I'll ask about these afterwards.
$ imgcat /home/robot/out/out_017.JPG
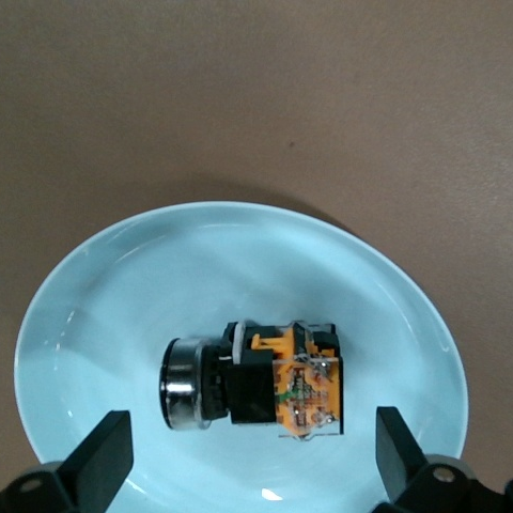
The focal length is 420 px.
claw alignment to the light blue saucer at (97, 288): 6.7 centimeters to the left and 5.0 centimeters up
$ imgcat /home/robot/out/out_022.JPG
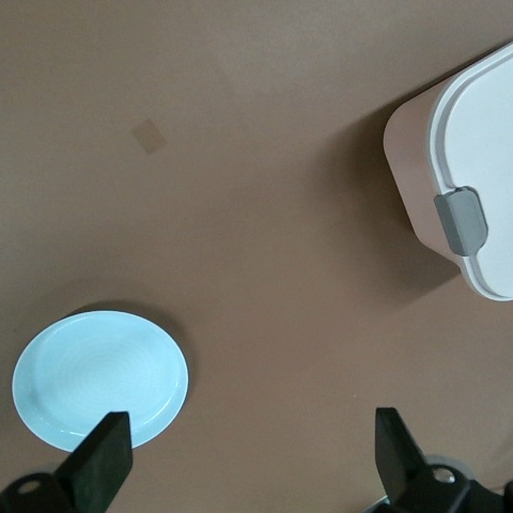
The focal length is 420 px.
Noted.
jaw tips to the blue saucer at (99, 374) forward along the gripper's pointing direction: 31.0 centimeters
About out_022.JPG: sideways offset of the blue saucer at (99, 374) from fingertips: 20.5 centimeters to the left
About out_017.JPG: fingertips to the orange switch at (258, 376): 2.6 centimeters
